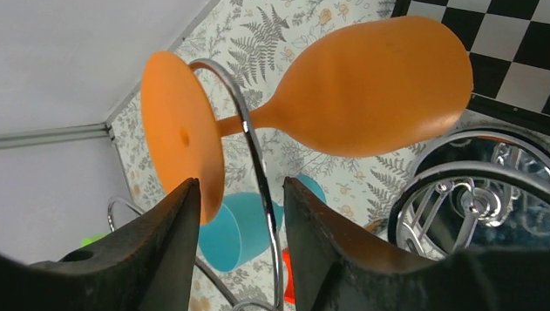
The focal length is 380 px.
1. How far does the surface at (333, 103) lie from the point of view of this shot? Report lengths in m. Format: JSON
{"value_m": 0.186}
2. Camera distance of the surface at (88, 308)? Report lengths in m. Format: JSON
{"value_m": 0.050}
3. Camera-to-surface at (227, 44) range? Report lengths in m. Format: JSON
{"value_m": 0.606}
